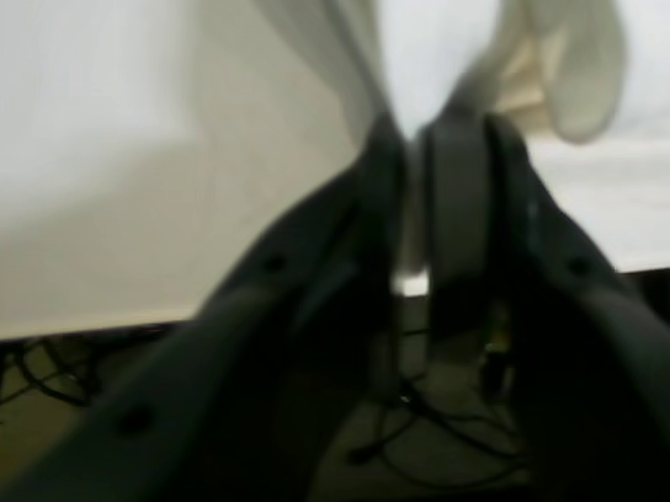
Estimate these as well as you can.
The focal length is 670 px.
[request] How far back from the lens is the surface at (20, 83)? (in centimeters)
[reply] about 13.2 centimeters
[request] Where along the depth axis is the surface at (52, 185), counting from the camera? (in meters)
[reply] about 0.137 meters
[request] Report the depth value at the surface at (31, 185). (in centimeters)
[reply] about 13.8 centimeters
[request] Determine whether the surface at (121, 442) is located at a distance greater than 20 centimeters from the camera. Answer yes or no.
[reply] no
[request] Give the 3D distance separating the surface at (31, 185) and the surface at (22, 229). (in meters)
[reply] about 0.009 meters
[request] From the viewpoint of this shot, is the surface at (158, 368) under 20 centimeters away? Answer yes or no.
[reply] yes
